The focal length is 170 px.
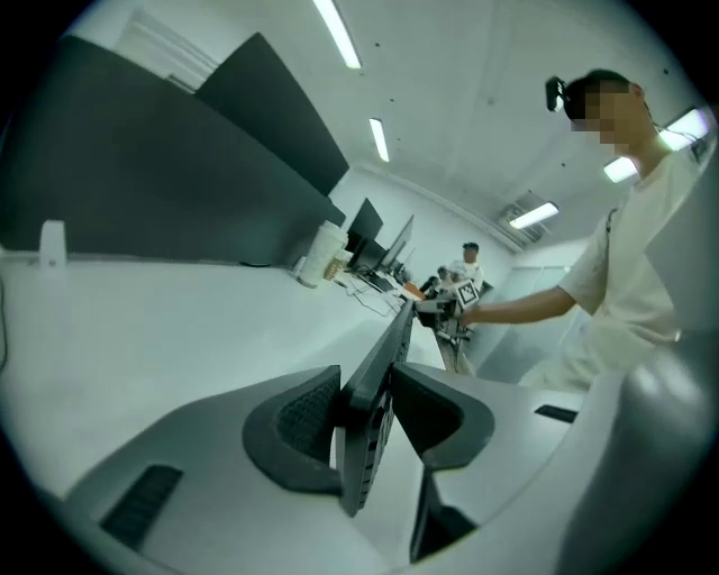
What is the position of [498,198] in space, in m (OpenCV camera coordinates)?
(3.141, -1.967, 3.064)

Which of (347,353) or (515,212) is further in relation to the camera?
(515,212)

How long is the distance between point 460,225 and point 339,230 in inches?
174.79

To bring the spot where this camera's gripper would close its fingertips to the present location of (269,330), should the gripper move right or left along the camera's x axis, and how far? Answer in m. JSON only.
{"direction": "left", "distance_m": 0.153}

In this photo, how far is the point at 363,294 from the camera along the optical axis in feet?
2.454

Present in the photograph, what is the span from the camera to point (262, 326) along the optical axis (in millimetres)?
239

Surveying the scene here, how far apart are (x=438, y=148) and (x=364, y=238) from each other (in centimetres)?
347.2

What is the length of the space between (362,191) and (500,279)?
433.7 cm

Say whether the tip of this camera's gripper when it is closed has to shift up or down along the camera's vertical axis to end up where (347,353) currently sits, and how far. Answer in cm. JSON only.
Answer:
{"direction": "down", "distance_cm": 7.8}

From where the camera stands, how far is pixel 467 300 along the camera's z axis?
1.415ft

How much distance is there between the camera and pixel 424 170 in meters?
3.691

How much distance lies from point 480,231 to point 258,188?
4.857 meters

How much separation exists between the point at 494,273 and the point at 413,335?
4.400m

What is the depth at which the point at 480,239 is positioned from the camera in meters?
3.738

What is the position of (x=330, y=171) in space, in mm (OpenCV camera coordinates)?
(-126, -445, 598)

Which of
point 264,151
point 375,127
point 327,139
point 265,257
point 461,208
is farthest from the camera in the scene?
point 461,208

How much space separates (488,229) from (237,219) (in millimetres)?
4933

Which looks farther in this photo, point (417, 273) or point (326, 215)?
point (417, 273)

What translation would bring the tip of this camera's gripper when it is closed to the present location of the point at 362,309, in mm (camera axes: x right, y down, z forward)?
(-8, 36, 457)

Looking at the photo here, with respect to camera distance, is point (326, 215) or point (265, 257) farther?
point (326, 215)

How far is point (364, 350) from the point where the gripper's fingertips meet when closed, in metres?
0.248

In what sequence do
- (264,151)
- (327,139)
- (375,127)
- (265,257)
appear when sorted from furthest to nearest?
(375,127) → (327,139) → (265,257) → (264,151)

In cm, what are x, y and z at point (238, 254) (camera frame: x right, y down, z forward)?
(-28.2, -6.5, 33.4)

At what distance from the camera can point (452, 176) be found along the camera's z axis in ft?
11.049

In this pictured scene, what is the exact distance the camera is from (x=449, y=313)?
0.436 metres

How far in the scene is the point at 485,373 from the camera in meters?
1.965

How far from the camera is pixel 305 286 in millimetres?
477
